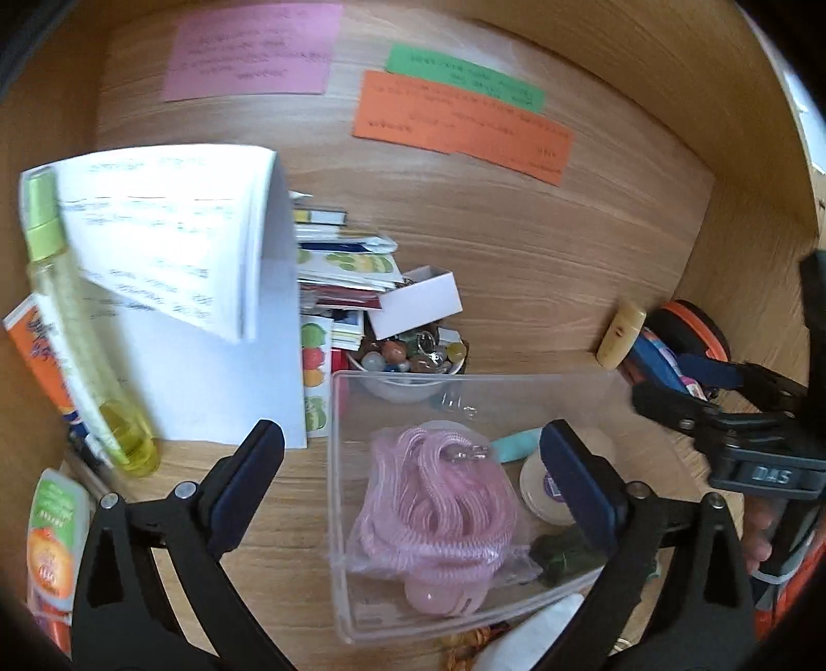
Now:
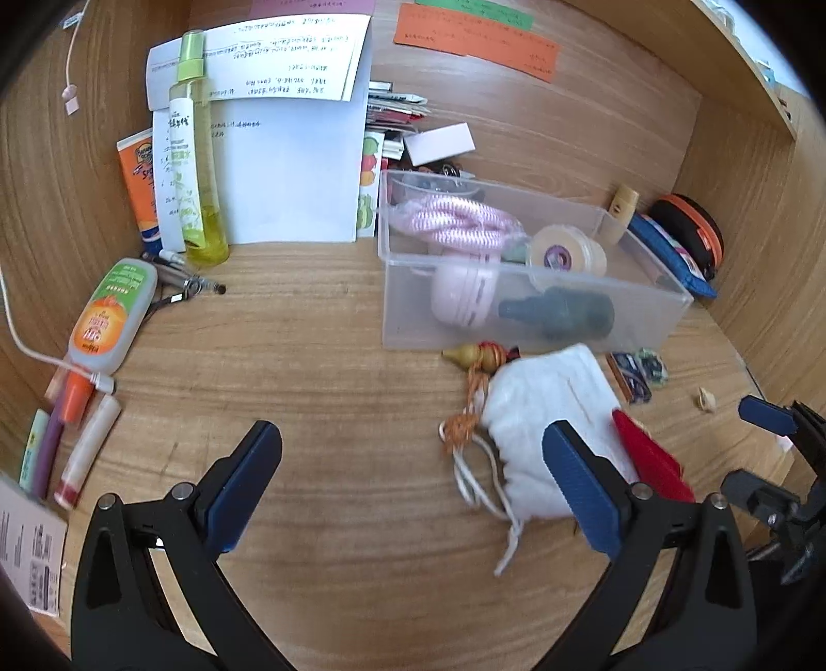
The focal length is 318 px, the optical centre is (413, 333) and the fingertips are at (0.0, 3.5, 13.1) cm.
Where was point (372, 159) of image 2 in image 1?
[319, 354]
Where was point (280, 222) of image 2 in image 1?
[212, 423]
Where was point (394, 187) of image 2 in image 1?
[350, 395]
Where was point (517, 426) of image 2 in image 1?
out of view
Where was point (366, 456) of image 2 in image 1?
out of view
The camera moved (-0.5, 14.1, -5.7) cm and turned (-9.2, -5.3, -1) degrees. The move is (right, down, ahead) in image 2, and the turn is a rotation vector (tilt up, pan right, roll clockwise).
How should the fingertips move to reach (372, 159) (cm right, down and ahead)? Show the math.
Same point in image 1: (319, 354)
Lens distortion: too large to triangulate
Estimated depth ~ 26.2 cm
Right of the camera ~ -3.7 cm
Down from the camera ~ -16.2 cm
Offset = (right, down, depth) - fingertips = (-3.7, -16.2, 26.2) - (0.0, 3.5, 13.1) = (-3.7, -19.7, 13.1) cm
Between the fingers? no
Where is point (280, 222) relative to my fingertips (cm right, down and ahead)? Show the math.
Same point in image 1: (212, 423)
Lens distortion: too large to triangulate
Estimated depth ~ 27.7 cm
Right of the camera ~ -13.0 cm
Down from the camera ~ -10.8 cm
Offset = (right, down, depth) - fingertips = (-13.0, -10.8, 27.7) - (0.0, 3.5, 13.1) = (-13.0, -14.3, 14.6) cm
Between the fingers? no
